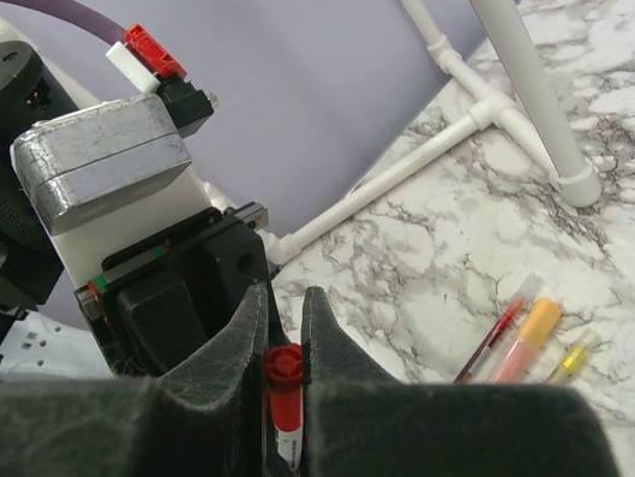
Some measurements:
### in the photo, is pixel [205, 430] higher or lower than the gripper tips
Lower.

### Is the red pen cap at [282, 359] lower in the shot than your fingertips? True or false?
True.

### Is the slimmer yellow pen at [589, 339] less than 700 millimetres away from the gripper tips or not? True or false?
True.

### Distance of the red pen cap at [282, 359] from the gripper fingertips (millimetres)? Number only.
31

